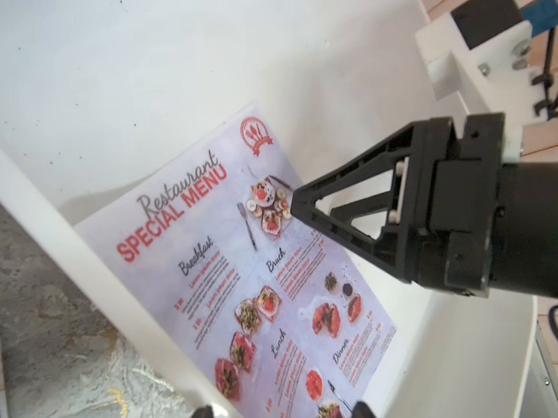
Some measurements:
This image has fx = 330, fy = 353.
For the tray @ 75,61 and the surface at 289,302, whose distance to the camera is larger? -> Looking at the tray @ 75,61 and the surface at 289,302, the one further back is the surface at 289,302.
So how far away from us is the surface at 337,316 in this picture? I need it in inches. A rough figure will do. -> The surface at 337,316 has a depth from the camera of 9in.
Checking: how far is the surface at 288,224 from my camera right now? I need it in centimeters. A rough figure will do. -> The surface at 288,224 appears at a camera distance of 21cm.
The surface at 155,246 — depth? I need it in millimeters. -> From the lens, the surface at 155,246 is about 161mm away.
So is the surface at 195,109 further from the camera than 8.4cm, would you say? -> yes
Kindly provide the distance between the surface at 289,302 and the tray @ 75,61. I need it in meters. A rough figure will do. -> Going straight from the surface at 289,302 to the tray @ 75,61 covers 0.16m.
